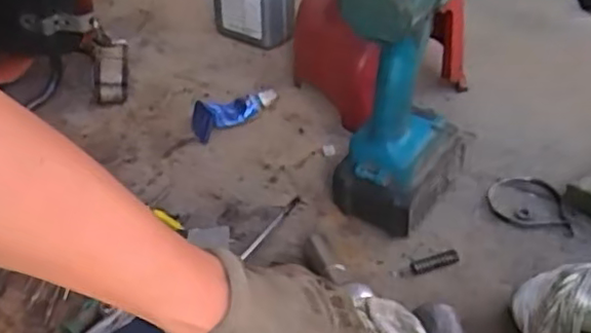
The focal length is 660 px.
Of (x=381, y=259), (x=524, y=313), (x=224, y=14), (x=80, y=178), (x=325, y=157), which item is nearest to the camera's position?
(x=80, y=178)

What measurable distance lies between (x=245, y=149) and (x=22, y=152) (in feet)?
1.250

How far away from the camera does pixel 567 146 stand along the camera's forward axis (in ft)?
2.191

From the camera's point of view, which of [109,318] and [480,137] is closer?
[109,318]

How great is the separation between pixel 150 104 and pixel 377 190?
315 mm

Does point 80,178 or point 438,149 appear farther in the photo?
point 438,149

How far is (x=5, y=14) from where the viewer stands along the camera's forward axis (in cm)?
79.5

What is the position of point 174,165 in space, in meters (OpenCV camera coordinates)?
(-0.126, 0.000, 0.665)

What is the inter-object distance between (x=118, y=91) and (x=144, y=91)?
0.099 feet

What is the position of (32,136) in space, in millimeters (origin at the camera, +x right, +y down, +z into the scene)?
(-134, -15, 320)

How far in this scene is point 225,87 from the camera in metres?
0.757

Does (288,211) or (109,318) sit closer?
(109,318)

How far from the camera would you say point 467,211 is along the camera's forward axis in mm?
610

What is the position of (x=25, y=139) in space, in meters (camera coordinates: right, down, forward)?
(-0.137, -0.014, 0.316)

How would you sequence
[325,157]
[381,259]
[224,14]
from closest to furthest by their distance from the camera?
[381,259] → [325,157] → [224,14]

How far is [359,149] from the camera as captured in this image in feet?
1.866

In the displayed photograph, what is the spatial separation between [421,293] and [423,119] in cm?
14.3

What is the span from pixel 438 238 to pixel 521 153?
0.133m

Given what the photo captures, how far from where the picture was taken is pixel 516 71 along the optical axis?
78.5 cm

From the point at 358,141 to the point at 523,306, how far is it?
0.182 metres

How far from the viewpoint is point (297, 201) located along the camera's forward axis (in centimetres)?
62.2

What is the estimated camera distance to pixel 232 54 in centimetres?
83.0

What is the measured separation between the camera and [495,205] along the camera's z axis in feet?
1.977
